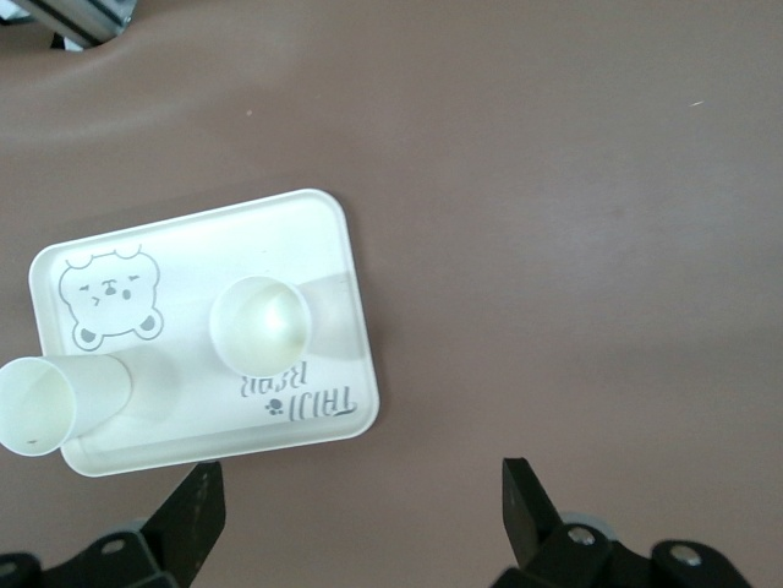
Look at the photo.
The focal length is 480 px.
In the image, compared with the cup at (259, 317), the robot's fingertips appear lower.
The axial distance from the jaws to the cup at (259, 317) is 27.2 cm.
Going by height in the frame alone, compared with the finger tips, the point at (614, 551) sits lower.
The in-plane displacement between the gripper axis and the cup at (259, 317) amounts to 10.9 cm left and 0.9 cm up.
